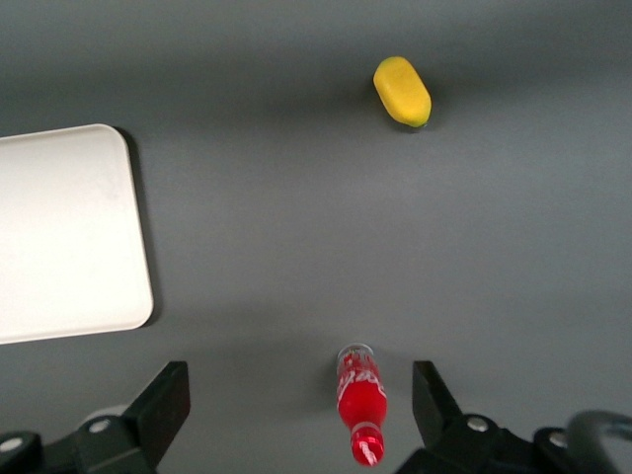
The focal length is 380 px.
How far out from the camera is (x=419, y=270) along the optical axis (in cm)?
48.8

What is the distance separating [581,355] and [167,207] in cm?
57.2

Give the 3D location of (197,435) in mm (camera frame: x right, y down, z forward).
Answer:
(-169, 273, 518)

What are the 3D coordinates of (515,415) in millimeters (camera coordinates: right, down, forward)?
(259, 236, 500)

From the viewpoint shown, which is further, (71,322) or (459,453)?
(71,322)

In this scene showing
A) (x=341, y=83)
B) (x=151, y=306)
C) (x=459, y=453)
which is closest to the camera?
(x=459, y=453)

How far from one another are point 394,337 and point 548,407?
0.226 meters

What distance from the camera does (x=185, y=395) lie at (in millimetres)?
144

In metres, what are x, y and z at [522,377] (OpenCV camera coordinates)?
(0.265, 0.185, 0.496)

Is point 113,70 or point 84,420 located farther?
point 84,420

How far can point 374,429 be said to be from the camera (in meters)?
0.336

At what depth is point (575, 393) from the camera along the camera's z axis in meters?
0.495

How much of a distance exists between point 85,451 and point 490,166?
0.490m

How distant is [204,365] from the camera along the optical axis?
0.508 metres

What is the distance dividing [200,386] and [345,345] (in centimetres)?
20.3

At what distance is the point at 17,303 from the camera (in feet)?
1.669

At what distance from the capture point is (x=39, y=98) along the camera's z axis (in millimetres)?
484

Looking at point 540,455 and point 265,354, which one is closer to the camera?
point 540,455

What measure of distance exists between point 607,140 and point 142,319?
63.7 centimetres

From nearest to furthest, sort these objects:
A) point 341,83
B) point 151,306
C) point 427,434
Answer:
point 427,434
point 341,83
point 151,306

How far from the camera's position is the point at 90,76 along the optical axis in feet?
1.575

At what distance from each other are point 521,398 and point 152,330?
0.499m

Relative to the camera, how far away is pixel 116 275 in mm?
501
